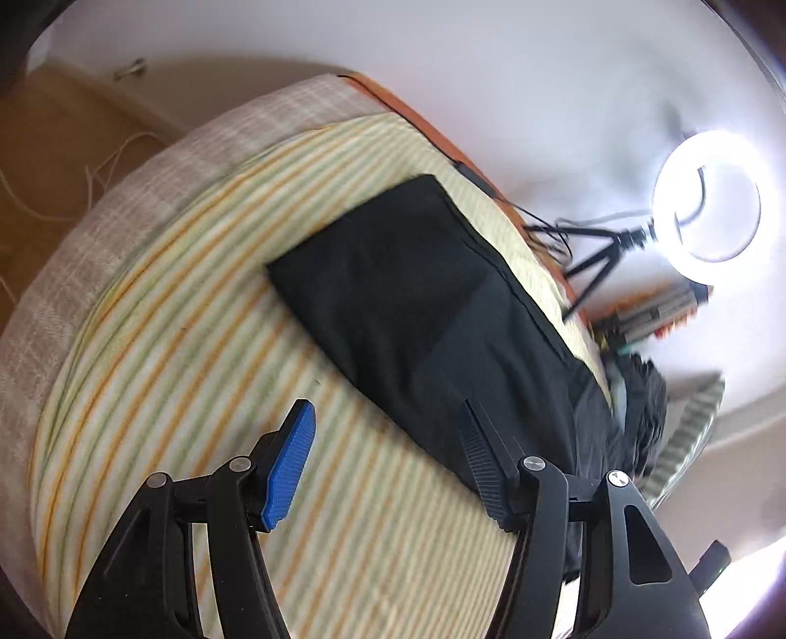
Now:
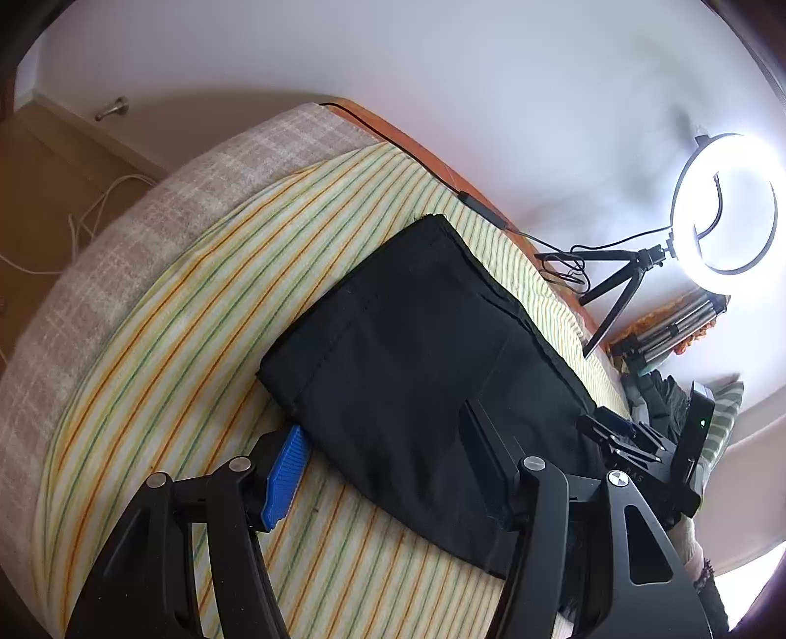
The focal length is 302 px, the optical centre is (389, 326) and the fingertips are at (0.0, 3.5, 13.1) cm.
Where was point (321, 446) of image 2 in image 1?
[316, 338]
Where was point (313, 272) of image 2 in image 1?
[329, 201]
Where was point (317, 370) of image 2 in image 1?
[317, 274]
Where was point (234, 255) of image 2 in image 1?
[267, 181]
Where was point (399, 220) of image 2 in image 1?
[400, 174]
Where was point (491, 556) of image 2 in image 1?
[466, 469]
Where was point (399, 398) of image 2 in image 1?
[391, 305]
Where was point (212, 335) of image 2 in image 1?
[247, 235]
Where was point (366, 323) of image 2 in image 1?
[363, 247]
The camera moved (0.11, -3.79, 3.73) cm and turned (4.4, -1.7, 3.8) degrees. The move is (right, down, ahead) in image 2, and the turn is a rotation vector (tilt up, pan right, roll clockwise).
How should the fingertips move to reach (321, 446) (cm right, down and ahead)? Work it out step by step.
In image 1: (316, 338)
Lens distortion: too large to triangulate
Estimated depth ≈ 11.8 cm
Right of the camera ≈ -2.9 cm
Down from the camera ≈ 5.1 cm
Offset = (right, down, depth) − fingertips = (-2.9, 5.1, 11.8) − (0.0, 3.5, 13.1) = (-2.9, 1.6, -1.3) cm
Between the fingers? maybe
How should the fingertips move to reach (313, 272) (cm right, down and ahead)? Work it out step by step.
In image 1: (329, 201)
Lens distortion: too large to triangulate
Estimated depth ≈ 16.1 cm
Right of the camera ≈ -4.2 cm
Down from the camera ≈ -3.0 cm
Offset = (right, down, depth) − fingertips = (-4.2, -3.0, 16.1) − (0.0, 3.5, 13.1) = (-4.2, -6.5, 3.0) cm
Between the fingers? no
